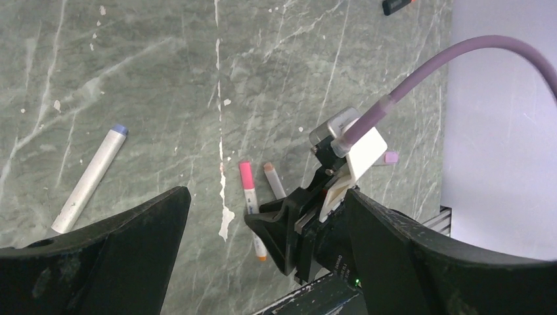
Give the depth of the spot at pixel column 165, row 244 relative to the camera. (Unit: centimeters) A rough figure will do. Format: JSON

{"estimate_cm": 12}

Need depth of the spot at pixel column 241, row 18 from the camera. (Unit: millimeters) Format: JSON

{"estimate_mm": 302}

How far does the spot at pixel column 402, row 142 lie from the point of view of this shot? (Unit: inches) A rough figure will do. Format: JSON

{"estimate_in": 22}

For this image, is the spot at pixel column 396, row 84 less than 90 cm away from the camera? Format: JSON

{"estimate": true}

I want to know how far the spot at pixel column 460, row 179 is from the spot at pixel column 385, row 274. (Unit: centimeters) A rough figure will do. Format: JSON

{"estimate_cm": 76}

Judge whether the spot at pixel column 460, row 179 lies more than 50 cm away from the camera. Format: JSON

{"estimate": true}

